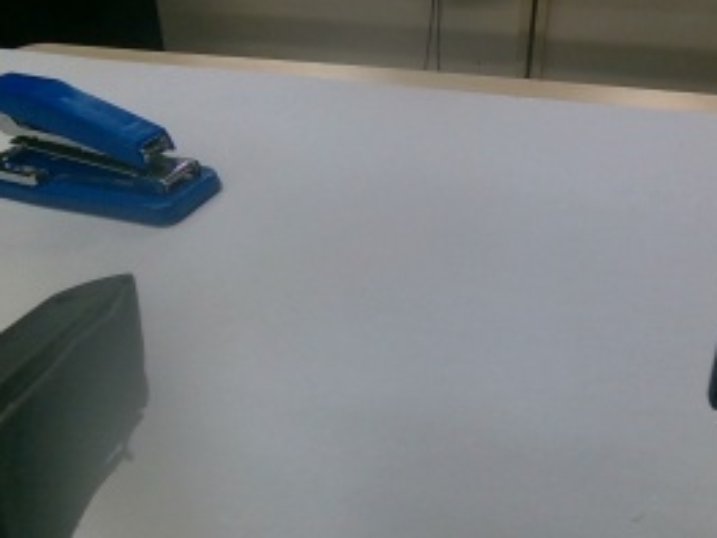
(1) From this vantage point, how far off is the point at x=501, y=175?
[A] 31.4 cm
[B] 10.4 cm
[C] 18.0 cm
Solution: A
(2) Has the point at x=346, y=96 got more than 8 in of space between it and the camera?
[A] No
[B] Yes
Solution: B
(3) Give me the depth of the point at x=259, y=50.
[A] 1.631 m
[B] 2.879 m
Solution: A
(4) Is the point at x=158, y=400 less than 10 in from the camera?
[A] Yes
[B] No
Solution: A
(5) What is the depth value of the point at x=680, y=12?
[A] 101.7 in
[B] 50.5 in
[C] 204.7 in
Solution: B
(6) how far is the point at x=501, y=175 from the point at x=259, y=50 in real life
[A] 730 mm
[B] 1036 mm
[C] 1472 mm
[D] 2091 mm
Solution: C
